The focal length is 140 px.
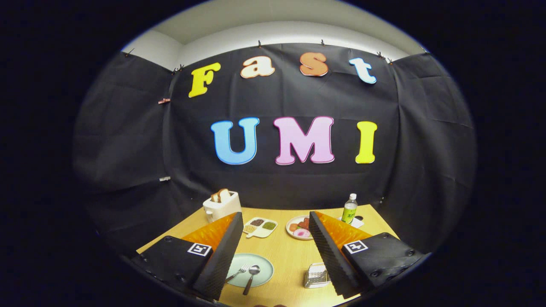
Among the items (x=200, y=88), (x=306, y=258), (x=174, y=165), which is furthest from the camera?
(x=174, y=165)

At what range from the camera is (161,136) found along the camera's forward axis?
83.9cm

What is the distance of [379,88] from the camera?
673 mm

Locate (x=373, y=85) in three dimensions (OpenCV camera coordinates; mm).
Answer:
(697, -609, 677)

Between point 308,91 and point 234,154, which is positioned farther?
point 234,154

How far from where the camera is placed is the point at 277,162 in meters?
0.854

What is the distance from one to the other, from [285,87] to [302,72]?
0.575 feet

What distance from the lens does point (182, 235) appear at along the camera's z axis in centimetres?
48.5

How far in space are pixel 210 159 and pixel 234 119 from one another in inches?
14.12

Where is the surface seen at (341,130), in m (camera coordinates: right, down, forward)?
(0.403, -0.200, 0.777)

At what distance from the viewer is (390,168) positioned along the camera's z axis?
2.546 ft

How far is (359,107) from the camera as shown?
733 mm

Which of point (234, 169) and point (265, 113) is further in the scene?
point (234, 169)

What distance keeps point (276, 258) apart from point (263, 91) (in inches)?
39.40

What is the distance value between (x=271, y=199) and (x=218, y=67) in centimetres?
119.2

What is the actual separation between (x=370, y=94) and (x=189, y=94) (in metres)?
1.343

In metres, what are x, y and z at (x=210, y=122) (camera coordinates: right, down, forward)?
(-0.442, -0.285, 0.849)

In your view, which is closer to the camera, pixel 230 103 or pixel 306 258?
pixel 306 258

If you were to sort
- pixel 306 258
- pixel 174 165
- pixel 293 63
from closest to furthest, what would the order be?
pixel 306 258
pixel 293 63
pixel 174 165

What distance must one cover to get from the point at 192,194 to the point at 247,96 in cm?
96.3

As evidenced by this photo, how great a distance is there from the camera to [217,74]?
778 millimetres

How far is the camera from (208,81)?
79.3 cm

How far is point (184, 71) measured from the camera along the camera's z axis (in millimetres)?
791
